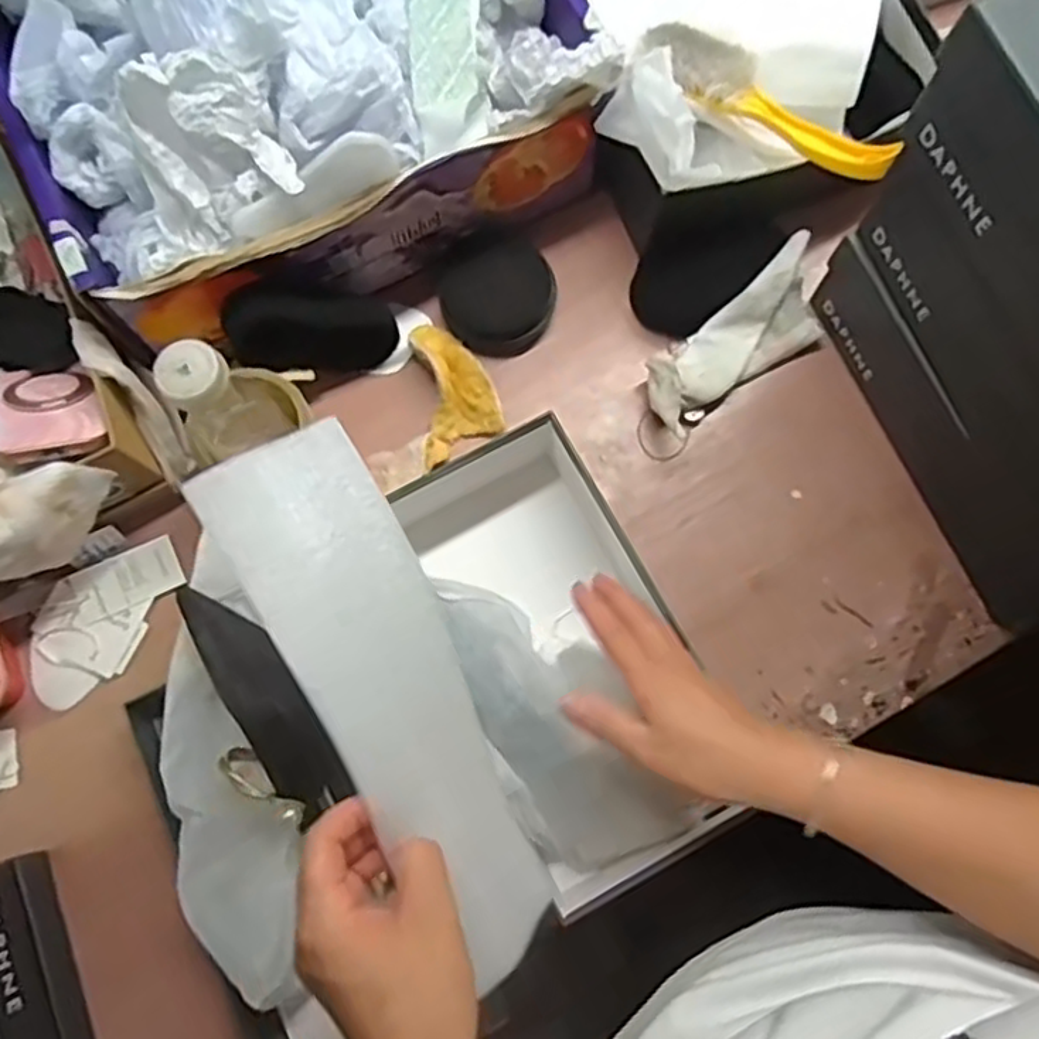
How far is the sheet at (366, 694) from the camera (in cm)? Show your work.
Opposite edges: (239, 456), (525, 949)
Real size across the view ~ 29.2 cm
Size in the image = sqrt((525 - 239)**2 + (949 - 456)**2) = 570 px
Focal length ~ 840 px
Depth = focal length * real size / size in the image = 840 * 29.2 / 570 = 43.0 cm
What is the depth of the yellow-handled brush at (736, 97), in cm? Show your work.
Opposite edges: (644, 33), (884, 177)
Real size across the view ~ 20.8 cm
Size in the image = sqrt((884 - 644)**2 + (177 - 33)**2) = 280 px
Depth = focal length * real size / size in the image = 840 * 20.8 / 280 = 62.4 cm
